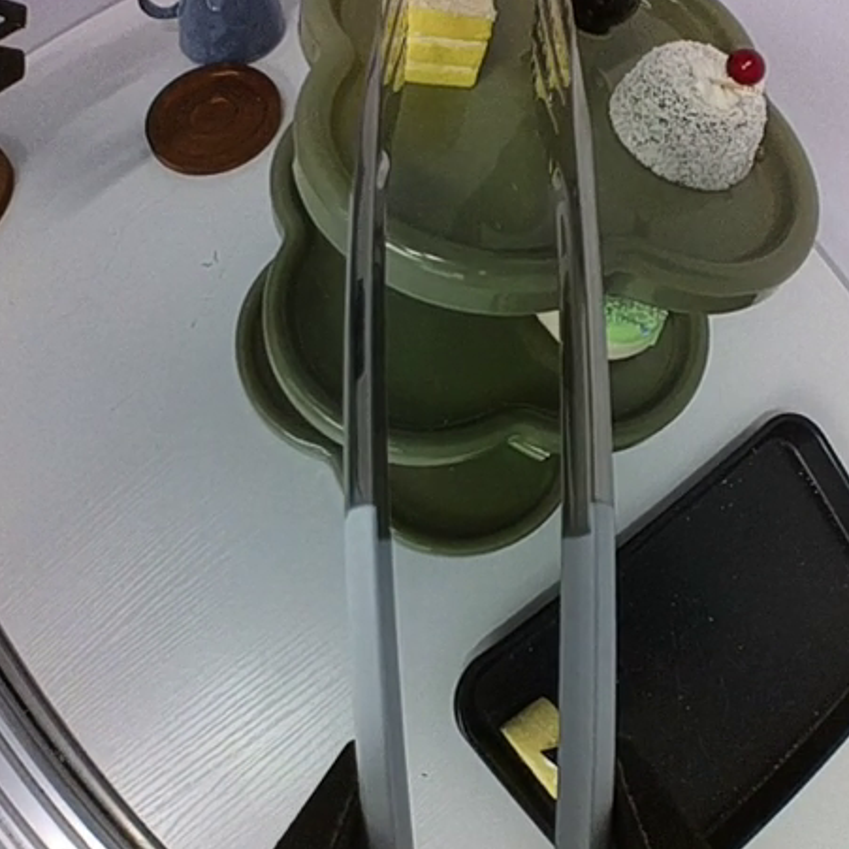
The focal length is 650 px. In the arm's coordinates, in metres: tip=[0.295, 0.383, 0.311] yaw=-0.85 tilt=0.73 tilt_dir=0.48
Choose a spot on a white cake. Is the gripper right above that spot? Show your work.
White cake: at (686, 115)
Going straight down, the gripper lands at: (389, 643)
Offset right in the image ≈ 0.073 m
Offset up in the image ≈ 0.171 m
Image right, in the arm's axes = (cos(yaw), sin(yaw)) = (cos(-0.85), sin(-0.85)) = (0.660, -0.751)
Image up, in the arm's axes = (-sin(yaw), cos(yaw)) = (0.751, 0.660)
Move = offset right × image right + offset up × image up = 0.073 × (0.660, -0.751) + 0.171 × (0.751, 0.660) = (0.177, 0.058) m
Target = tip + move = (0.295, 0.383) + (0.177, 0.058) = (0.472, 0.441) m
Length of the move = √(0.177² + 0.058²) = 0.186 m
Lined up (within 0.02 m)? 0.186 ≥ 0.02, so no
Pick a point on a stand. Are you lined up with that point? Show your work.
Stand: at (471, 270)
Going straight down, the gripper lands at: (389, 643)
Offset right in the image ≈ 0.006 m
Offset up in the image ≈ 0.108 m
Image right, in the arm's axes = (cos(yaw), sin(yaw)) = (cos(-0.85), sin(-0.85)) = (0.660, -0.751)
Image up, in the arm's axes = (-sin(yaw), cos(yaw)) = (0.751, 0.660)
Move = offset right × image right + offset up × image up = 0.006 × (0.660, -0.751) + 0.108 × (0.751, 0.660) = (0.085, 0.067) m
Target = tip + move = (0.295, 0.383) + (0.085, 0.067) = (0.380, 0.450) m
Length of the move = √(0.085² + 0.067²) = 0.108 m
Lined up (within 0.02 m)? 0.108 ≥ 0.02, so no
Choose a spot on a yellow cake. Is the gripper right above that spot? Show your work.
Yellow cake: at (439, 34)
Going straight down, the gripper lands at: (389, 643)
Offset right in the image ≈ -0.005 m (as if seen from straight overhead; perspective puts the point's pixel right of the landing spot)
Offset up in the image ≈ 0.191 m
Image right, in the arm's axes = (cos(yaw), sin(yaw)) = (cos(-0.85), sin(-0.85)) = (0.660, -0.751)
Image up, in the arm's axes = (-sin(yaw), cos(yaw)) = (0.751, 0.660)
Move = offset right × image right + offset up × image up = -0.005 × (0.660, -0.751) + 0.191 × (0.751, 0.660) = (0.140, 0.130) m
Target = tip + move = (0.295, 0.383) + (0.140, 0.130) = (0.435, 0.513) m
Length of the move = √(0.140² + 0.130²) = 0.191 m
Lined up (within 0.02 m)? 0.191 ≥ 0.02, so no
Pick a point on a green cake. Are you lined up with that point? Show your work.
Green cake: at (629, 322)
Going straight down, the gripper lands at: (389, 643)
Offset right in the image ≈ 0.095 m
Offset up in the image ≈ 0.146 m
Image right, in the arm's axes = (cos(yaw), sin(yaw)) = (cos(-0.85), sin(-0.85)) = (0.660, -0.751)
Image up, in the arm's axes = (-sin(yaw), cos(yaw)) = (0.751, 0.660)
Move = offset right × image right + offset up × image up = 0.095 × (0.660, -0.751) + 0.146 × (0.751, 0.660) = (0.172, 0.025) m
Target = tip + move = (0.295, 0.383) + (0.172, 0.025) = (0.467, 0.408) m
Length of the move = √(0.172² + 0.025²) = 0.174 m
Lined up (within 0.02 m)? 0.174 ≥ 0.02, so no
